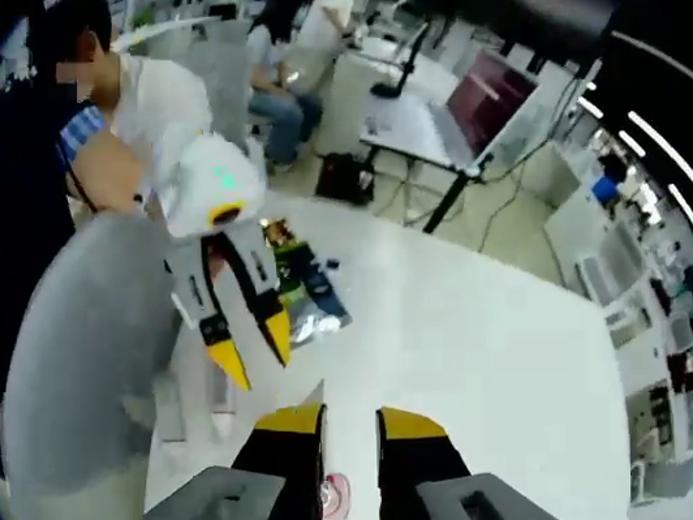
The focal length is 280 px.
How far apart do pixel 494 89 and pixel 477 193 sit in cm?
220.2

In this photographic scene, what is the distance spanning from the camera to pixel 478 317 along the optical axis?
472 mm

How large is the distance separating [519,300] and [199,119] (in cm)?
65.8

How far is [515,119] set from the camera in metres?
0.401

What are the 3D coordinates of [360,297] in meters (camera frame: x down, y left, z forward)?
(0.059, -0.021, 0.426)

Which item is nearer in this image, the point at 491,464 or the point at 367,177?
the point at 491,464

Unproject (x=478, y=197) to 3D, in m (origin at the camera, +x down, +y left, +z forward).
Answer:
(-0.620, -1.263, 2.396)

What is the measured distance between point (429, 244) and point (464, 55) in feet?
14.132

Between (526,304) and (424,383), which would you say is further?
(526,304)

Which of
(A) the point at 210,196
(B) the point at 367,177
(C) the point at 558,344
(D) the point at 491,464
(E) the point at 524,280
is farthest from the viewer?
(B) the point at 367,177

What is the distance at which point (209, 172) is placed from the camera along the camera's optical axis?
0.482 feet

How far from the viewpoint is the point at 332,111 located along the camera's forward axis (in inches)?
68.00

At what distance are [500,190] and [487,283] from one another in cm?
270.4

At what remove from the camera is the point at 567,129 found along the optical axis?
91.20 inches

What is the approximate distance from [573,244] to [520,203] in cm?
87.0

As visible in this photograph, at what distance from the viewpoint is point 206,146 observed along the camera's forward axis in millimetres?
149

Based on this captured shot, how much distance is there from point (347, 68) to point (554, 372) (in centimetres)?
187.2

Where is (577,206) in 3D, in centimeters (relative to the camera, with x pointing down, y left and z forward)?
(-58.2, -227.2, 198.6)

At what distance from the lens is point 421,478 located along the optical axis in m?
0.057

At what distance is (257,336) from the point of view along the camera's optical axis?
342mm

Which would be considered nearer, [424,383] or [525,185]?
[424,383]

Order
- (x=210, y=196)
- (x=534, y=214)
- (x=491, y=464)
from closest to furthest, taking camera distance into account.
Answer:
(x=210, y=196) < (x=491, y=464) < (x=534, y=214)

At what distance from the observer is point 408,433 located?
81 mm
